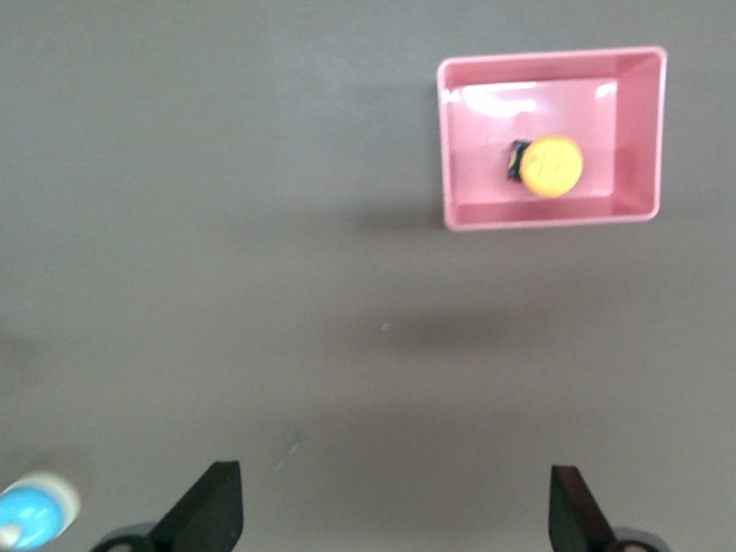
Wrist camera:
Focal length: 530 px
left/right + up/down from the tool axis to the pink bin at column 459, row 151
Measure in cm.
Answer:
3.2 centimeters to the right and 13.6 centimeters up.
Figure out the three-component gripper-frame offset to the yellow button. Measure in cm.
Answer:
8.7 centimeters to the right, 11.7 centimeters up and 18.5 centimeters forward in the hand's frame.
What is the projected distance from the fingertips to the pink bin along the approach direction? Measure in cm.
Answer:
Still 26.3 centimeters.
